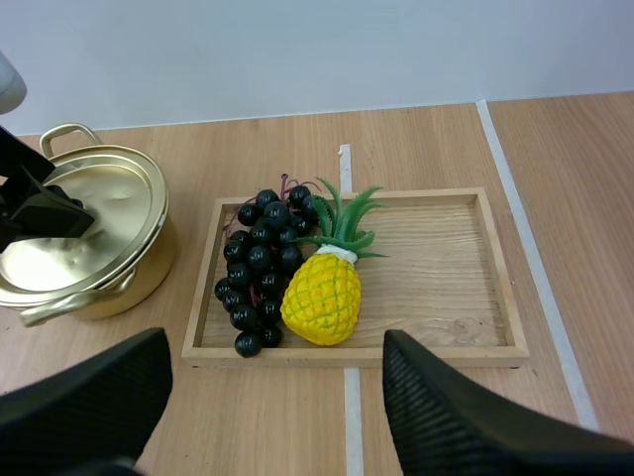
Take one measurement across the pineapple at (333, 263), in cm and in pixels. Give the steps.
Actual span ~ 11.7 cm
Opposite edges: (308, 340), (357, 195)
Span in pixels = sqrt((357 - 308)**2 + (340 - 195)**2) = 153 px
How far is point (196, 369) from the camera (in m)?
0.32
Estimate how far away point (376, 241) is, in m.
0.36
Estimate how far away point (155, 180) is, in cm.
34.0
